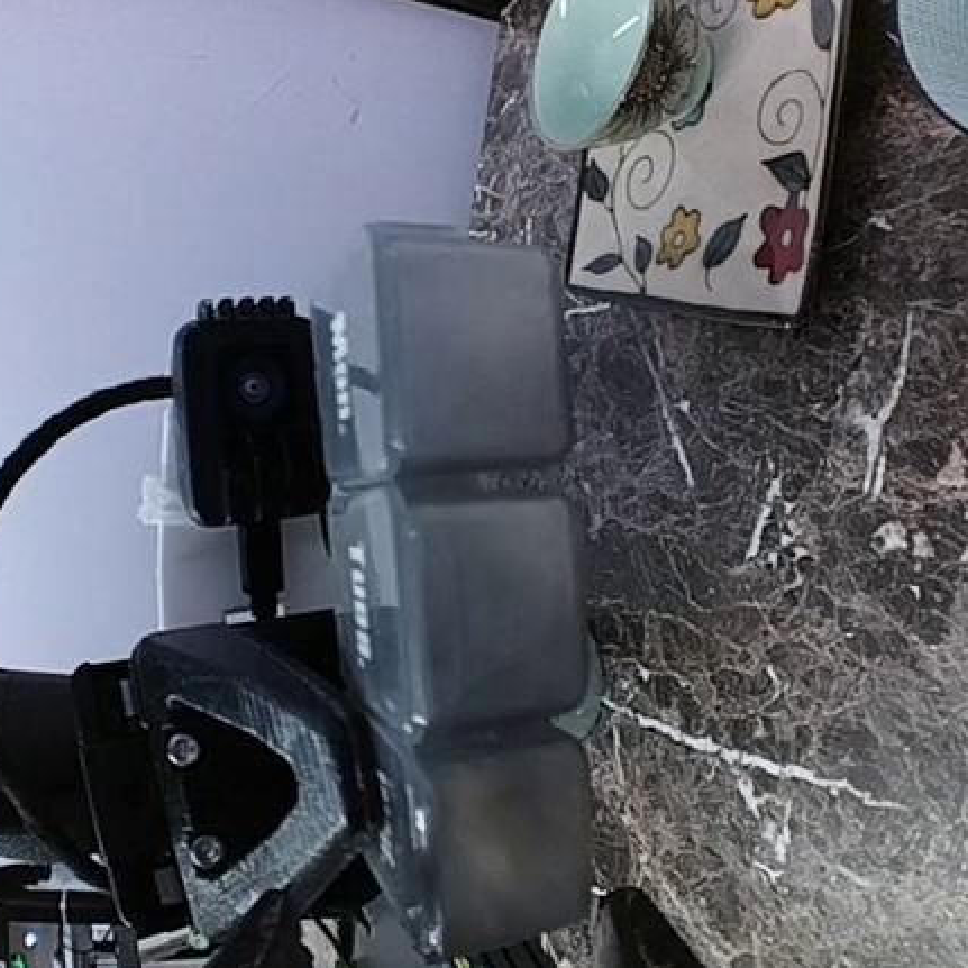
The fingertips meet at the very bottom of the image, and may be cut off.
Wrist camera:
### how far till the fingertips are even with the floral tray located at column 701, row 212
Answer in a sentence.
Looking down the gripper's axis, the fingertips are behind the floral tray located at column 701, row 212 by 31.5 centimeters.

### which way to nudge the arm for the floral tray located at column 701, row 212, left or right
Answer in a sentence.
Horizontally, the floral tray located at column 701, row 212 is offset from the gripper to the right.

